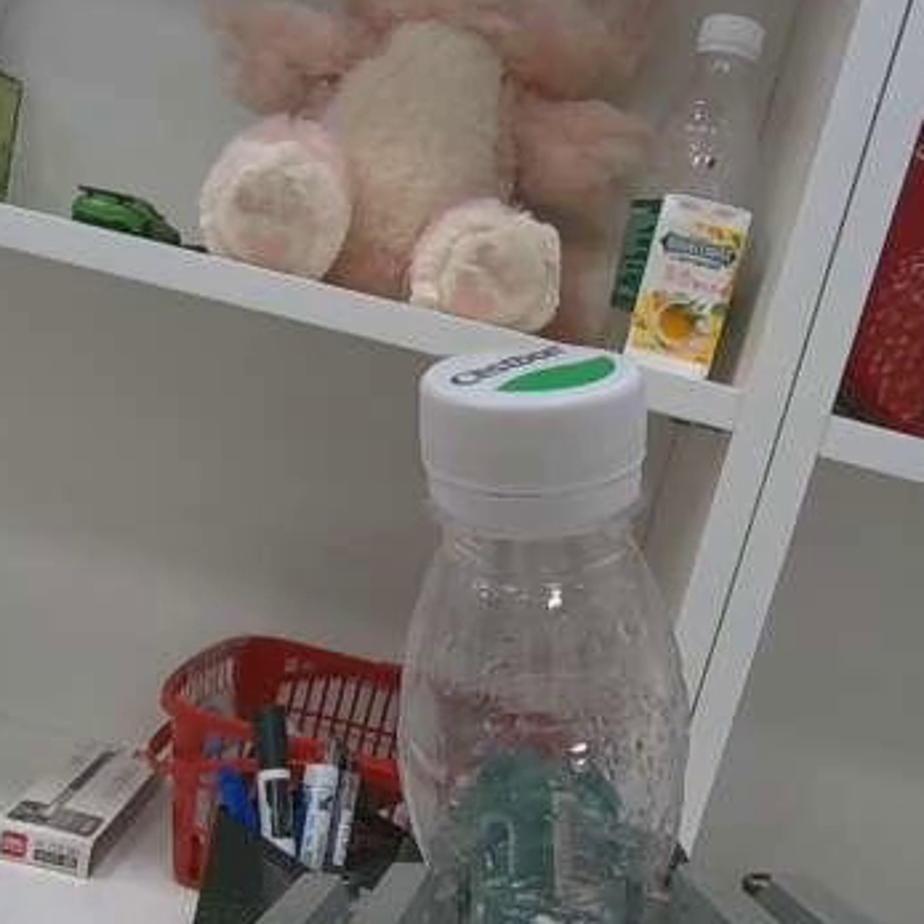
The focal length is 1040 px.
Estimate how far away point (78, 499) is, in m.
0.70
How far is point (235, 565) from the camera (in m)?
0.70
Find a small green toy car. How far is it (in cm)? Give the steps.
Pixel: (126, 211)
Endpoints: (72, 200), (170, 225)
Span in pixels = sqrt((170 - 72)^2 + (225 - 200)^2) = 101 px
True span ≈ 4.9 cm
Distance = focal length * true span / span in pixels = 1040 * 4.9 / 101 = 50.5 cm
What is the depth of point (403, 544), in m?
0.69
